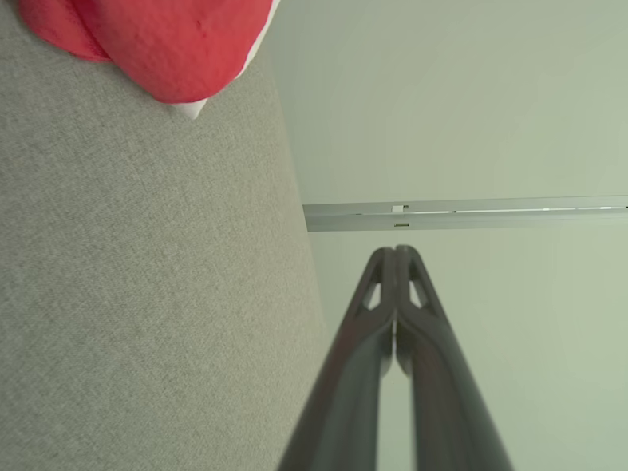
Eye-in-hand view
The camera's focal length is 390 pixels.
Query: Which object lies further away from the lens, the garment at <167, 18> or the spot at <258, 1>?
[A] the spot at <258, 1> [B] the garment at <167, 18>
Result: A
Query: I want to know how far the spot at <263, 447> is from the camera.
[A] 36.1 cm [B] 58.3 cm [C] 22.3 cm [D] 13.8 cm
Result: A
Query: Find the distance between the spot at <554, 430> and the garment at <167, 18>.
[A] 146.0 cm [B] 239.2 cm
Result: A
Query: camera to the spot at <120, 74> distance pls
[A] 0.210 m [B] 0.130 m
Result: A
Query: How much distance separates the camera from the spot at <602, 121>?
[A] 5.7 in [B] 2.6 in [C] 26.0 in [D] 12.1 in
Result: C
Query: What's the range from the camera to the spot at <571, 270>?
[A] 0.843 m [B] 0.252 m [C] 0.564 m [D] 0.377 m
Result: A
